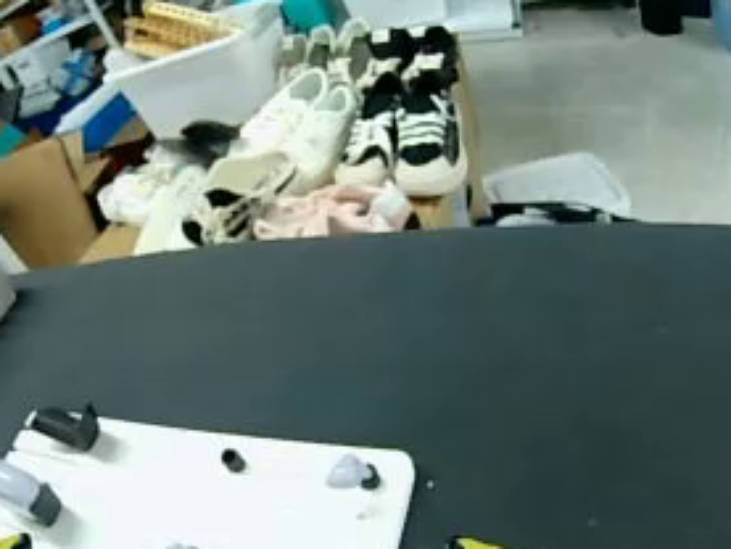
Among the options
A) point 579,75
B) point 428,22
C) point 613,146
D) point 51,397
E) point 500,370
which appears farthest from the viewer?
point 579,75

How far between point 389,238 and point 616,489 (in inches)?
9.77

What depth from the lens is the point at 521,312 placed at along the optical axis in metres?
0.341

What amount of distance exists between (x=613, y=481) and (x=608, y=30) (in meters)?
2.799

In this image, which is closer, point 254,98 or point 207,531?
point 207,531

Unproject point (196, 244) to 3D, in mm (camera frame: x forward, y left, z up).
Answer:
(853, 265, 51)

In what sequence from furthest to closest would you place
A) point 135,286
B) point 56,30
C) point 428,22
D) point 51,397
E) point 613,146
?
point 56,30
point 613,146
point 428,22
point 135,286
point 51,397

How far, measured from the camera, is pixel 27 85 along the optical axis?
3170 millimetres

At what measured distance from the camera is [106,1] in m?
3.004

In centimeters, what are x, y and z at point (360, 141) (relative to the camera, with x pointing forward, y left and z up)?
(91.4, 0.3, 22.2)

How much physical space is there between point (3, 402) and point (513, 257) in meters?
0.435

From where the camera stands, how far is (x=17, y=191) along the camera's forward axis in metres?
1.469

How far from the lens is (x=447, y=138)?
34.33 inches

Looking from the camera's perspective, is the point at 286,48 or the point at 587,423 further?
the point at 286,48

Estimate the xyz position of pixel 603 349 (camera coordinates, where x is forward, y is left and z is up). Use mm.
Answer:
(306, -142, -40)

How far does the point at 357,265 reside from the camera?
0.412m

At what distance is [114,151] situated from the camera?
6.301ft

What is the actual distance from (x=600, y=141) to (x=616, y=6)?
1495 millimetres

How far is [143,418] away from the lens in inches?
13.80

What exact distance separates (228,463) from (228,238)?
0.611 metres

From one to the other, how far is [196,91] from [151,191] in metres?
0.311

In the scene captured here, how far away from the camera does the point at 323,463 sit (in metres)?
0.288

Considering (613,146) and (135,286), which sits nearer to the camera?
(135,286)
